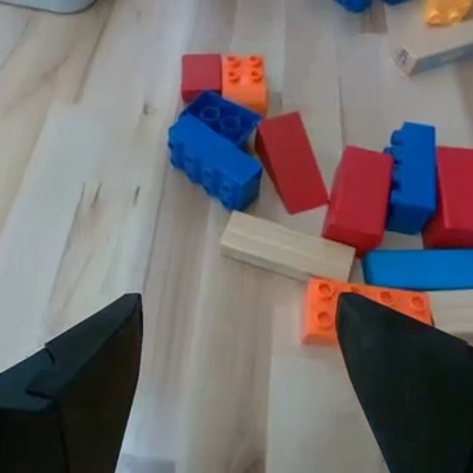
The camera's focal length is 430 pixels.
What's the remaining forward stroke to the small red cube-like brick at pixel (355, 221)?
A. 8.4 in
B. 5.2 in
B
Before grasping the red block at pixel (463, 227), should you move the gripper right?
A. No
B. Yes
B
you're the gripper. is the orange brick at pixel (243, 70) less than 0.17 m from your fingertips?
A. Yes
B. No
B
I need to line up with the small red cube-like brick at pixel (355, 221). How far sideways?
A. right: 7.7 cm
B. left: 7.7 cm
A
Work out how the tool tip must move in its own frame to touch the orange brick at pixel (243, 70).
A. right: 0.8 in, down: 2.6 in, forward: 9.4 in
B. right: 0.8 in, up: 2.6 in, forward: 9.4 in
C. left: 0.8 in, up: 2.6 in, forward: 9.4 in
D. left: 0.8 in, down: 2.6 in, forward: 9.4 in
B
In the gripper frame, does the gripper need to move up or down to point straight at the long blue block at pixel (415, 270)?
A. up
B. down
B
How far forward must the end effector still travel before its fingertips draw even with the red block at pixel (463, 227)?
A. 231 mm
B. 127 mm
B
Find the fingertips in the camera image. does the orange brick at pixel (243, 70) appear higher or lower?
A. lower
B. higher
B
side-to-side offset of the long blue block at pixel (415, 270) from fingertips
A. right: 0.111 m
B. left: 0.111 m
A
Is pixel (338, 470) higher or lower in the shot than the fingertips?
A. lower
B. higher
A
